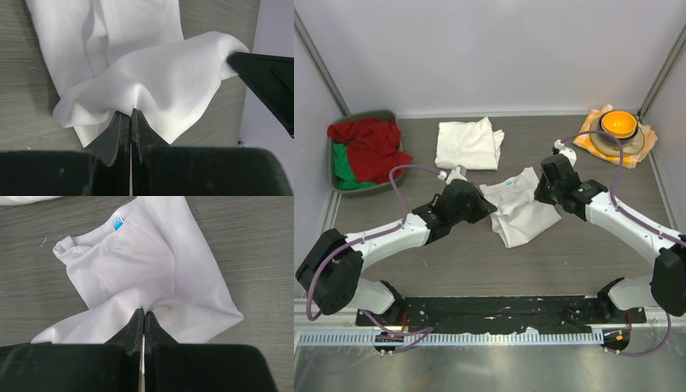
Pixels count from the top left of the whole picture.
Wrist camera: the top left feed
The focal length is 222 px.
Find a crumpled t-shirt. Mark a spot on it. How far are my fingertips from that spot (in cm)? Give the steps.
Where the fingertips would meet: at (129, 113), depth ≈ 14.9 cm
Crumpled t-shirt: at (123, 23), depth ≈ 23.9 cm
Ahead = object depth − fingertip depth = 23.9 − 14.9 = 9.0 cm
Right of the fingertips ≈ -0.9 cm
Down from the fingertips ≈ -8.6 cm
Straight-line distance = √(ahead² + right² + down²) = √(9.0² + (-0.9)² + (-8.6)²) = 12.5 cm
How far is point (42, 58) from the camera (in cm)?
20.6
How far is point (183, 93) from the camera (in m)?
0.180
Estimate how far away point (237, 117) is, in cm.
60.7
